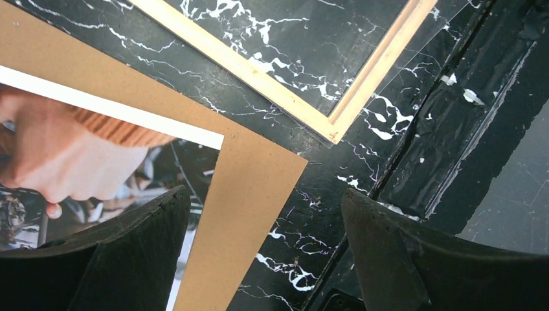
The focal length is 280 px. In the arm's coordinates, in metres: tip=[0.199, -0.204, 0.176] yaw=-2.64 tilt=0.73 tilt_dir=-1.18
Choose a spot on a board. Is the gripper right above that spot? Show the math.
Board: pixel (256, 168)
Spot straight below the gripper: (252, 153)
Gap right in the image ≈ 0.003 m
Gap up in the image ≈ -0.017 m
Image right, in the arm's axes = (cos(yaw), sin(yaw)) = (cos(-2.64), sin(-2.64)) = (-0.877, -0.481)
Image up, in the arm's axes = (-sin(yaw), cos(yaw)) = (0.481, -0.877)
Move = gap right × image right + gap up × image up = 0.003 × (-0.877, -0.481) + (-0.017) × (0.481, -0.877) = (-0.011, 0.013) m
New position = tip + move = (0.199, -0.204) + (-0.011, 0.013) = (0.188, -0.191) m
Distance to move = √((-0.011)² + 0.013²) = 0.017 m
Lined up (within 0.02 m)? 0.017 < 0.02, so yes
